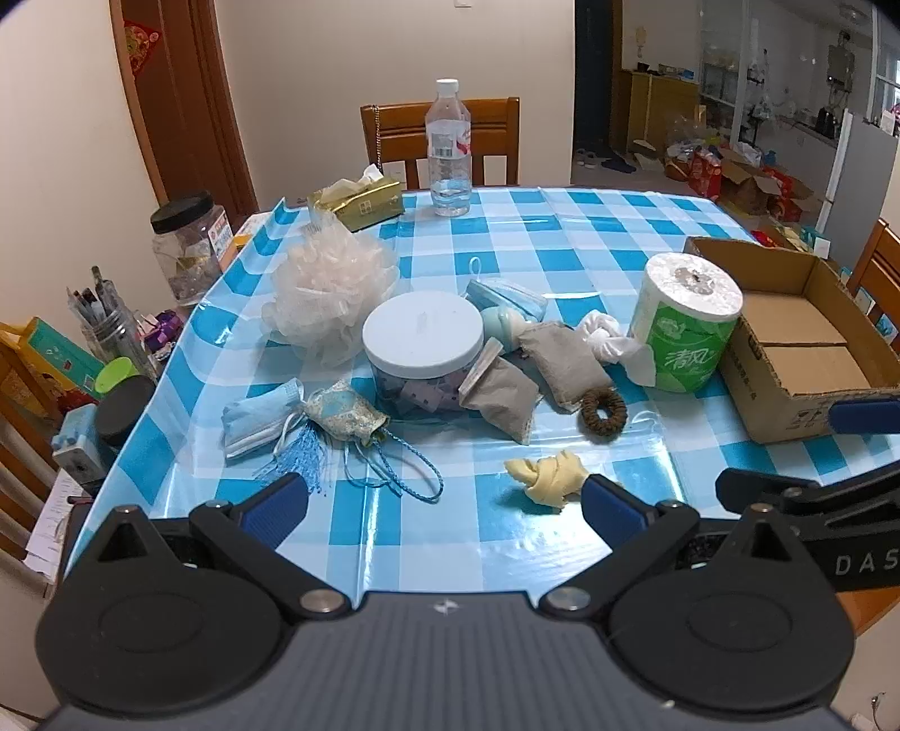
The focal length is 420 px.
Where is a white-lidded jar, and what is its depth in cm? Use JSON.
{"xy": [423, 341], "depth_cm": 32.0}
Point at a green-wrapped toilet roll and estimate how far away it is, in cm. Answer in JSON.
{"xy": [689, 303], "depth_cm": 29.4}
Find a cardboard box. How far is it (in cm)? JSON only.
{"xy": [801, 351], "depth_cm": 36.1}
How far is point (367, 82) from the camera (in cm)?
164.6
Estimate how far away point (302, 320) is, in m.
0.35
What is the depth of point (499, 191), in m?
0.70
